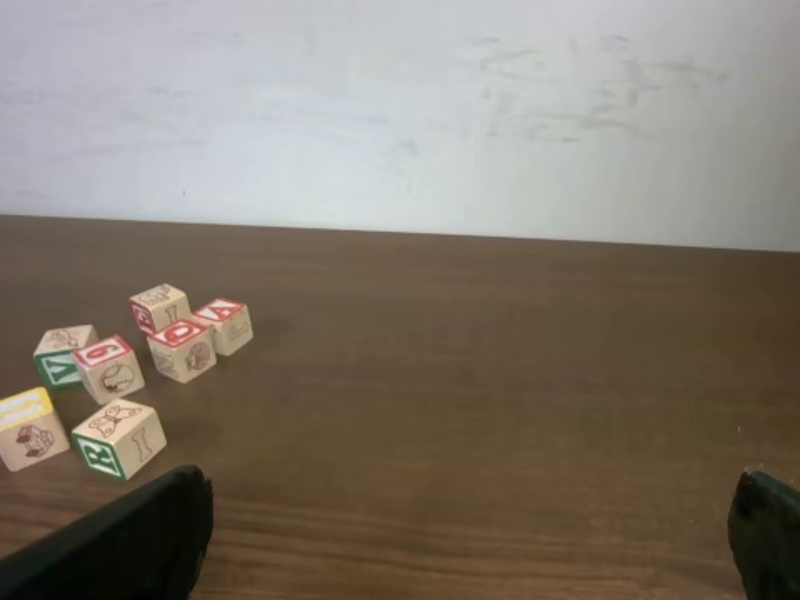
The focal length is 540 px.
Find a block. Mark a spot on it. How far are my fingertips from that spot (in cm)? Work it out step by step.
Where the fingertips would meet: at (467, 496), depth ≈ 9.5 cm
Block: at (24, 425), depth ≈ 30.7 cm
Ahead = object depth - fingertip depth = 30.7 - 9.5 = 21.2 cm
Right of the fingertips ≈ -25.5 cm
Down from the fingertips ≈ 3.9 cm
Total distance = sqrt(ahead^2 + right^2 + down^2) = sqrt(21.2^2 + (-25.5)^2 + 3.9^2) = 33.4 cm
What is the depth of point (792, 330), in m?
0.478
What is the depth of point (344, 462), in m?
0.328
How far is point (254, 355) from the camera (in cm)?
41.9
